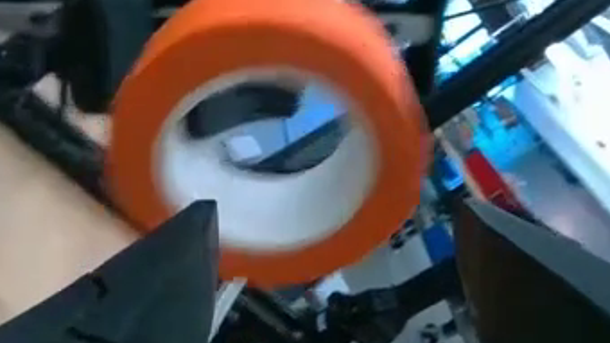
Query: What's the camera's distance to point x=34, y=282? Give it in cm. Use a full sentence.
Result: From the viewpoint of this photo, point x=34, y=282 is 56.6 cm away.
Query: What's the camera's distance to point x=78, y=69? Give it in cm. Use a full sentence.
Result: From the viewpoint of this photo, point x=78, y=69 is 18.5 cm away.
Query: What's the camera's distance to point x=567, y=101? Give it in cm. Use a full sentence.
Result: From the viewpoint of this photo, point x=567, y=101 is 484.2 cm away.
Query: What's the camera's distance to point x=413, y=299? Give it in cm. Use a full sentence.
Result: From the viewpoint of this photo, point x=413, y=299 is 95.9 cm away.
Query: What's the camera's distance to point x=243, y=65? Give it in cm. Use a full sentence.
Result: From the viewpoint of this photo, point x=243, y=65 is 10.3 cm away.
